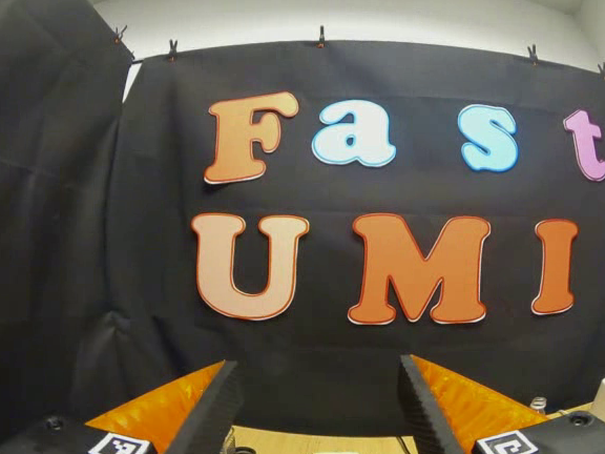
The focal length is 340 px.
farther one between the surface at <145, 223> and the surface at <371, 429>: surface at <145, 223>
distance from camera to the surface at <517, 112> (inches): 29.5
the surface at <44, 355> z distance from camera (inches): 20.1
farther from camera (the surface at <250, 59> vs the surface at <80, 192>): surface at <250, 59>
